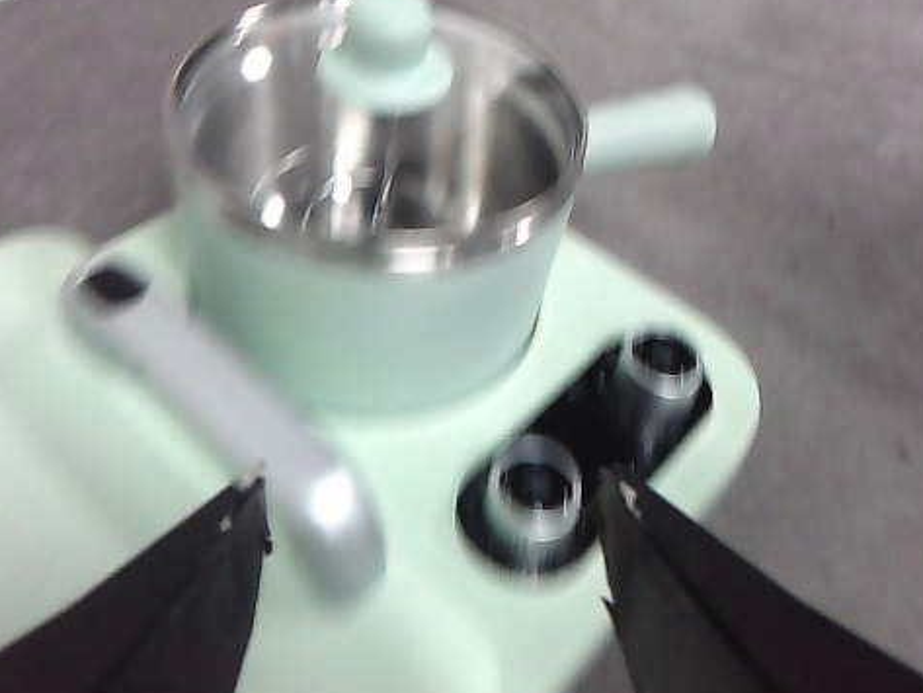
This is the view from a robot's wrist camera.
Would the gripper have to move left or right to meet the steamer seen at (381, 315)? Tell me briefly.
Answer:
I'm going with left.
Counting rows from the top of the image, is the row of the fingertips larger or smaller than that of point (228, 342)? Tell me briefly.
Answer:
The row number is larger for the fingertips.
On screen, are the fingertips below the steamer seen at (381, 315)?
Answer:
Yes.
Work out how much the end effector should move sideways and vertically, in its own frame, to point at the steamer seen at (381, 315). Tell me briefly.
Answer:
Shift 0.019 m left and 0.042 m down.
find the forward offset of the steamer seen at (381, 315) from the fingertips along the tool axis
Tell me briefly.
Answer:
Approximately 0.170 m.
